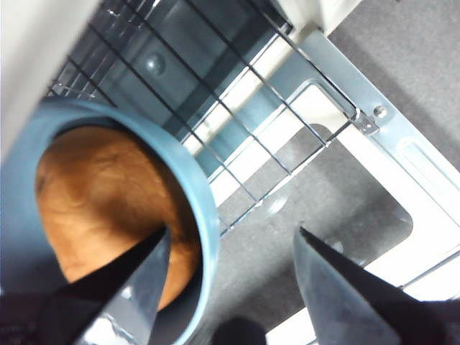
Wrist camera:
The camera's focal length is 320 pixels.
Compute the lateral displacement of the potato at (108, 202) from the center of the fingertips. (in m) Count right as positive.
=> -0.051
